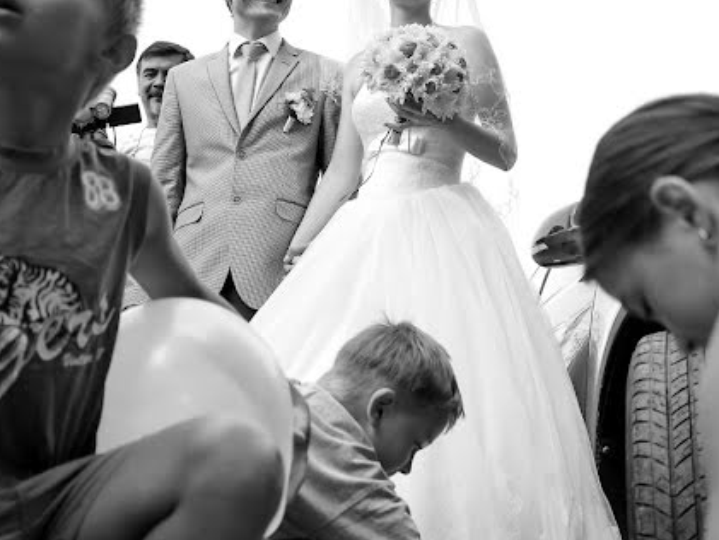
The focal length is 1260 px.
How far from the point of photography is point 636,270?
1361 mm

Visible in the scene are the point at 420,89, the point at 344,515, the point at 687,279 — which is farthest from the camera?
the point at 420,89

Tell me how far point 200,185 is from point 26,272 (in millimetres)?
2757

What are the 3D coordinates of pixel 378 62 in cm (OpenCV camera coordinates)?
(6, -63, 380)

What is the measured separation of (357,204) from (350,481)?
1.67m

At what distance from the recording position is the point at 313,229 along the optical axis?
4.03m

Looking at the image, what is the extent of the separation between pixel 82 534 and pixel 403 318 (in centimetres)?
197

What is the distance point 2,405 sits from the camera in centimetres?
156

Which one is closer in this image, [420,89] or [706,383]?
[706,383]

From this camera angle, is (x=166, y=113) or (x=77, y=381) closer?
(x=77, y=381)

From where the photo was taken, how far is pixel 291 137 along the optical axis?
4.31 meters

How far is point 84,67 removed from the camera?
1.65m

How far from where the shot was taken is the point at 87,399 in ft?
5.51

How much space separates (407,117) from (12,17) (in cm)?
235

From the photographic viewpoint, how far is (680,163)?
132 cm

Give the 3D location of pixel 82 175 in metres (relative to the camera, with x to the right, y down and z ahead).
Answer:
(-0.36, -0.13, 1.68)

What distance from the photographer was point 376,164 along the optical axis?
3.97 m

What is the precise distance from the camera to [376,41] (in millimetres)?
3909

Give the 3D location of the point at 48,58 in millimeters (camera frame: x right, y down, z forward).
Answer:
(-386, -263, 1583)

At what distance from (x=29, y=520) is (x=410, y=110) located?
2.48m

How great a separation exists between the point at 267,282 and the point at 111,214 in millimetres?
2438

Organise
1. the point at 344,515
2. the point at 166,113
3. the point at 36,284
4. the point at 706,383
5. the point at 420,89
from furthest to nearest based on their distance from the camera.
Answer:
the point at 166,113 > the point at 420,89 > the point at 344,515 > the point at 36,284 > the point at 706,383

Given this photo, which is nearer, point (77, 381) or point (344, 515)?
point (77, 381)
